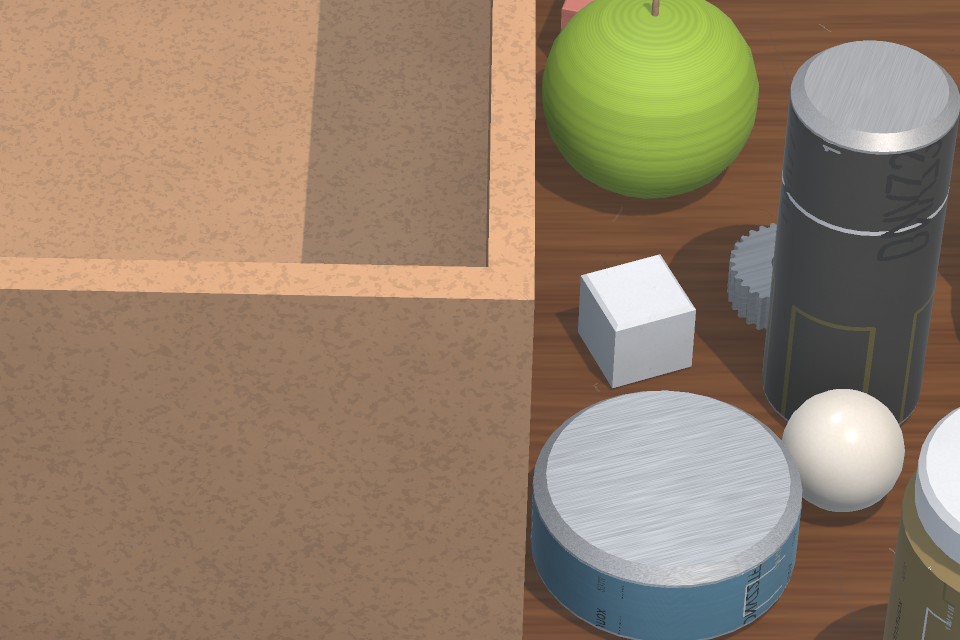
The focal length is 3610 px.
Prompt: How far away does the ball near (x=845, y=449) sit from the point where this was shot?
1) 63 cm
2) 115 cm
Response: 2)

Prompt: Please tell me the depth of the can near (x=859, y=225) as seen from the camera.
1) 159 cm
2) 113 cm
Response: 2)

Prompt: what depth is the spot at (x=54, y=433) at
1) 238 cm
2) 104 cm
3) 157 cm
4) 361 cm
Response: 2)

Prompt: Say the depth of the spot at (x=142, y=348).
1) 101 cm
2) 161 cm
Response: 1)

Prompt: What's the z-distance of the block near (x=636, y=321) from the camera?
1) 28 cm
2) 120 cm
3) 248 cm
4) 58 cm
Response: 2)

